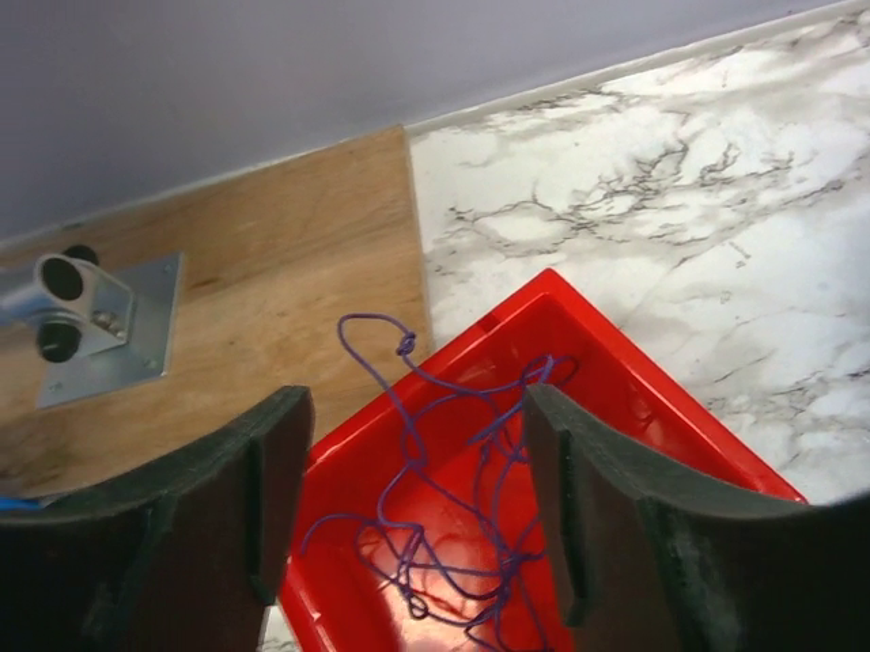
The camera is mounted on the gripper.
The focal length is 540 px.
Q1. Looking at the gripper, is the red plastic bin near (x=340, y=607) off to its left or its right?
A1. Left

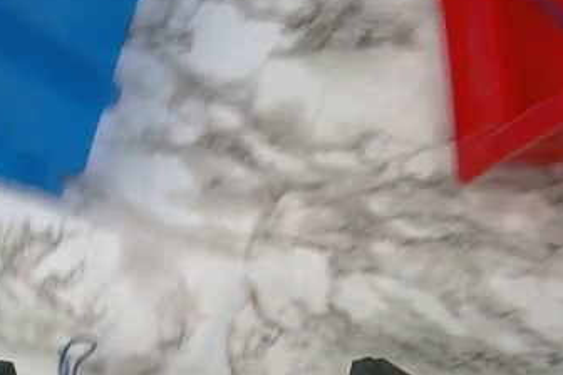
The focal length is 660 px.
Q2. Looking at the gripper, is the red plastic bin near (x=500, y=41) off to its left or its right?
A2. Right

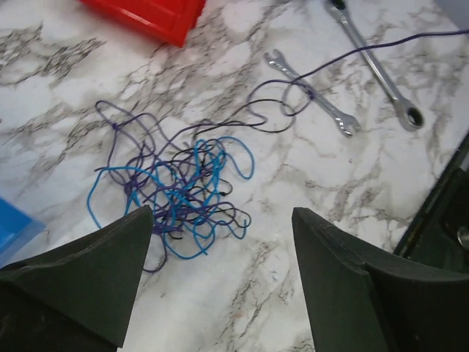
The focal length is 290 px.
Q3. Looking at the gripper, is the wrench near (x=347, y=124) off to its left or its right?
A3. Right

